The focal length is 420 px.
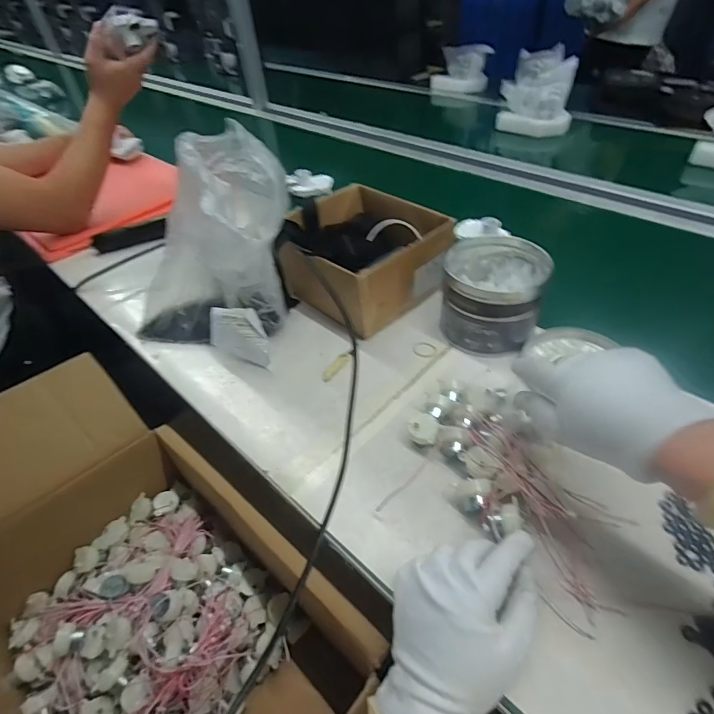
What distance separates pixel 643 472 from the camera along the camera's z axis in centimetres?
26.5

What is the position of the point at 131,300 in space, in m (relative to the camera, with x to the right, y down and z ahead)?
(-0.374, -0.093, 0.716)

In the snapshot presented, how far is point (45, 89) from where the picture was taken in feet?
5.580

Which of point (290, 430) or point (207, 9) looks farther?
point (207, 9)

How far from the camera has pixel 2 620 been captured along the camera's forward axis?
1.765 feet

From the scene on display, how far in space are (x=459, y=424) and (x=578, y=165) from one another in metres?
1.717

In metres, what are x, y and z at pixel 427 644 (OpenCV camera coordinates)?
(0.051, 0.205, 0.286)

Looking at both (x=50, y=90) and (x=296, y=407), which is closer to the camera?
(x=296, y=407)

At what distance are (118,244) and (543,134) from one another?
3.390 feet

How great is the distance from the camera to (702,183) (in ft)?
2.916

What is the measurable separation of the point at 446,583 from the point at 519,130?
1.155m

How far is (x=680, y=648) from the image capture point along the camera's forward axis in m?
0.291

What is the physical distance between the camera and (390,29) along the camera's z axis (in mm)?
1474

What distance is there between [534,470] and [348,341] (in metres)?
0.287

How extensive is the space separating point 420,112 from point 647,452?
1.583 m

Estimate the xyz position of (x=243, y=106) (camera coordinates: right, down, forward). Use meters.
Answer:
(-0.376, -0.832, 1.436)

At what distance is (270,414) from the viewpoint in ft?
1.617

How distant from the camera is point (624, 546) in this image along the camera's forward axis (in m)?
0.343

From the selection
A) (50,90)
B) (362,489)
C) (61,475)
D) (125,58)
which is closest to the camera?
(362,489)

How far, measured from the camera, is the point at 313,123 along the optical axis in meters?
1.345

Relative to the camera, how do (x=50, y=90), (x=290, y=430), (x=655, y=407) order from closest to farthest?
1. (x=655, y=407)
2. (x=290, y=430)
3. (x=50, y=90)

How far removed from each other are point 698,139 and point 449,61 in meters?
0.842

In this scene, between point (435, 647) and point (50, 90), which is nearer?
point (435, 647)
